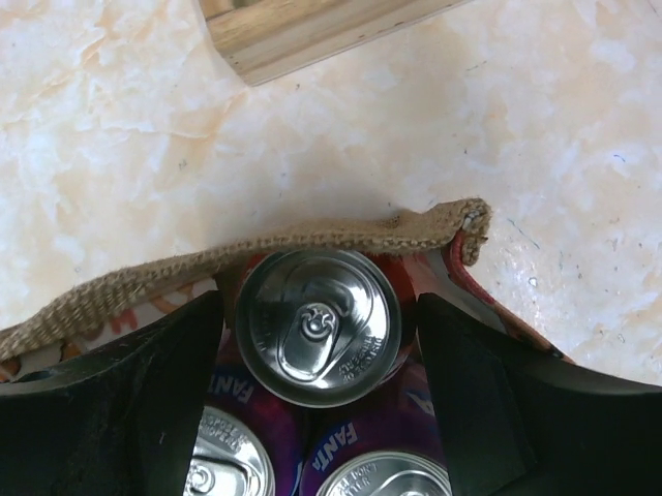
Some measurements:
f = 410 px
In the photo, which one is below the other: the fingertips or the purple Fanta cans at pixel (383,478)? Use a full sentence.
The purple Fanta cans at pixel (383,478) appears below the fingertips in the photo.
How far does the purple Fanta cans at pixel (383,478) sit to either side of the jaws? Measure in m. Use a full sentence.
With respect to the gripper tips, the lateral displacement of the purple Fanta cans at pixel (383,478) is 0.02 m right.
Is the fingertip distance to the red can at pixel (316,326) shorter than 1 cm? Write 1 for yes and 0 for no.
0
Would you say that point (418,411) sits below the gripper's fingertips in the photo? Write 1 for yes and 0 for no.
1.
